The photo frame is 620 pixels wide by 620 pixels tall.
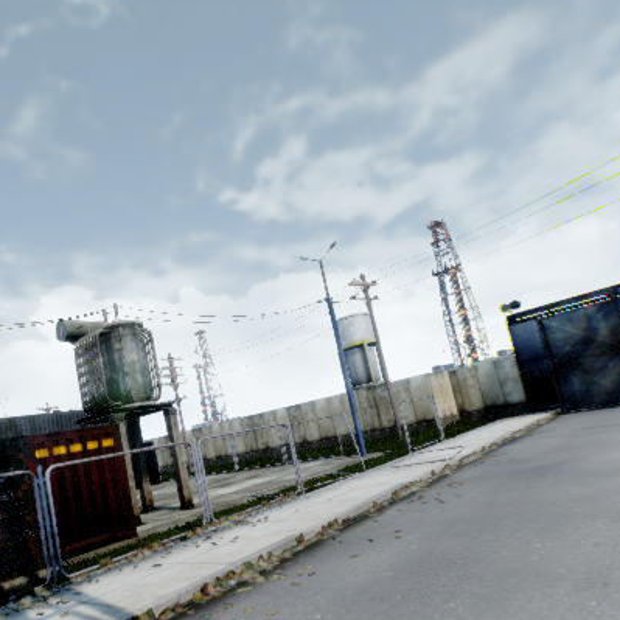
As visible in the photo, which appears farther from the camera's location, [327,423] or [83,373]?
[327,423]

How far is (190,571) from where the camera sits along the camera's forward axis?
752 cm

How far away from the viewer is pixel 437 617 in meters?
4.91

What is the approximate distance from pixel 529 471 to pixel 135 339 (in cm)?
1206

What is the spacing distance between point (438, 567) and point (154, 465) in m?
29.2

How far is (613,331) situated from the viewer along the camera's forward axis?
29.8 m

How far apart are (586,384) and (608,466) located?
67.8 feet

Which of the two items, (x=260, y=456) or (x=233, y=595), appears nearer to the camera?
(x=233, y=595)

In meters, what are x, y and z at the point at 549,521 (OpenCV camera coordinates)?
(3.65, 3.34, 7.86)

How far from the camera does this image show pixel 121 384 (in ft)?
50.5

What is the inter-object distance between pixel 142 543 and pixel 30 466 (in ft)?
10.2

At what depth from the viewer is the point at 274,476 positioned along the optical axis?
21.7 m

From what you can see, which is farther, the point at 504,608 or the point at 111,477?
the point at 111,477

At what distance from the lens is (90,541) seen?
1076cm

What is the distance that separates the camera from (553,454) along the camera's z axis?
48.1ft

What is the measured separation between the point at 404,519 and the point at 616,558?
4257mm

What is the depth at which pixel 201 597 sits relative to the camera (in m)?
6.61

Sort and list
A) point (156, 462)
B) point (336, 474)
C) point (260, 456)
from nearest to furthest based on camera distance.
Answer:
point (336, 474) < point (156, 462) < point (260, 456)

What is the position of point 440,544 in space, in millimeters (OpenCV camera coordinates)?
(1964, 3648, 7505)

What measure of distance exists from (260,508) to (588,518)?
730 cm

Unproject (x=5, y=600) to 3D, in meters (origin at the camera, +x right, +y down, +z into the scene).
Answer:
(-4.90, 4.69, 6.86)

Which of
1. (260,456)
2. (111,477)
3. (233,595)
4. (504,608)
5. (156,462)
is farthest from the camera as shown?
(260,456)

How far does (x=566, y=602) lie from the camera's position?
488 centimetres
